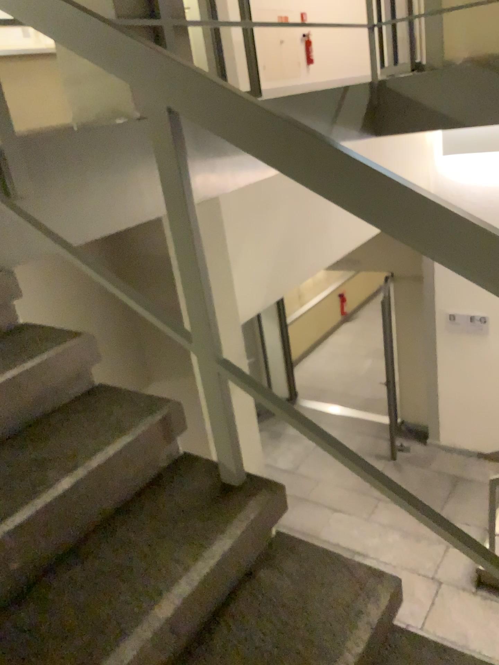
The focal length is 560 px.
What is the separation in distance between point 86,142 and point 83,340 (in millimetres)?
711

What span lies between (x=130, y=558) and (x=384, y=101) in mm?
3416

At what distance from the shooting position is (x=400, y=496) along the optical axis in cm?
109

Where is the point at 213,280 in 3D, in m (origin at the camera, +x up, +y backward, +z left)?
(0.21, -2.59, 0.16)

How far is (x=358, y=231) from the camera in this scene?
165 inches

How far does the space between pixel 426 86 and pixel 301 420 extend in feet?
10.7

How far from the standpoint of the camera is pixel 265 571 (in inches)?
50.1

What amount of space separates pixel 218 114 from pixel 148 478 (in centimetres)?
89

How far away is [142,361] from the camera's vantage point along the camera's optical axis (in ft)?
8.47

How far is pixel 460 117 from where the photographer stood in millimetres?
3412

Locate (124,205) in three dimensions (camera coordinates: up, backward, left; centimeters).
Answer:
(43, -202, 45)

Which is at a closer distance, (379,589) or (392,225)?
(392,225)

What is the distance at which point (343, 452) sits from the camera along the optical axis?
1.12 m

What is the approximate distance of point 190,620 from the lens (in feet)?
3.65

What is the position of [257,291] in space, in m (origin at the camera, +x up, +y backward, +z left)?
(0.20, -3.24, -0.05)

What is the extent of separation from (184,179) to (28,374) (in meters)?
0.65

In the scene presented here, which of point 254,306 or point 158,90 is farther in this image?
point 254,306

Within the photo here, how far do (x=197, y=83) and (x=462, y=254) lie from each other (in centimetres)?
53

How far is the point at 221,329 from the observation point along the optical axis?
2701 millimetres

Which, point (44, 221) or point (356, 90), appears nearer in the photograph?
point (44, 221)

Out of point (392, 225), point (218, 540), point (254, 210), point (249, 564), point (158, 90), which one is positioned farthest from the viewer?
point (254, 210)

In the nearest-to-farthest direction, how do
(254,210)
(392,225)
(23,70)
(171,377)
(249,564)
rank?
1. (392,225)
2. (249,564)
3. (23,70)
4. (171,377)
5. (254,210)

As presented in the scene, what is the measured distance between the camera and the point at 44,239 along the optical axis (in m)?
1.59
